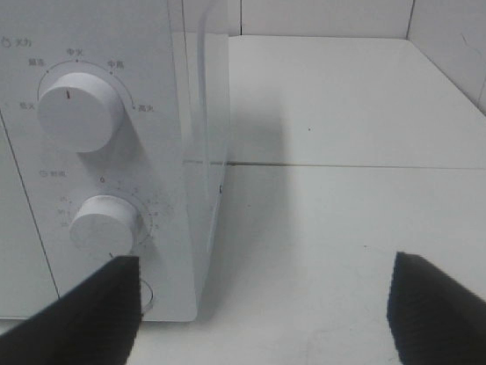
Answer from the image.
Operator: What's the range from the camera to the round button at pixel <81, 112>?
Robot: approximately 22.0 centimetres
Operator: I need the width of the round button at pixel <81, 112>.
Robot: approximately 4.1 centimetres
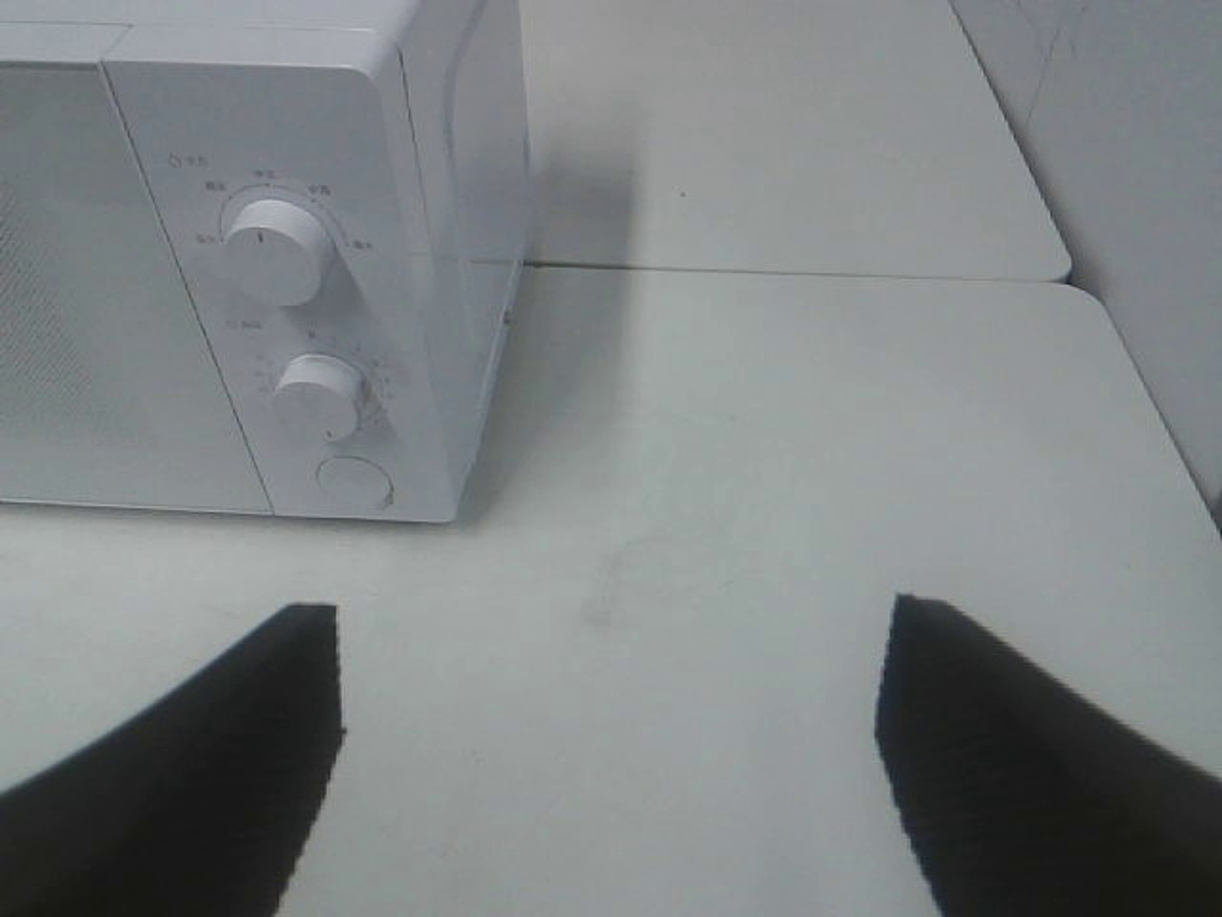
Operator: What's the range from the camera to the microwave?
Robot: approximately 35.4 centimetres
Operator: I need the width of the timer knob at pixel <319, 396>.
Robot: approximately 3.5 centimetres
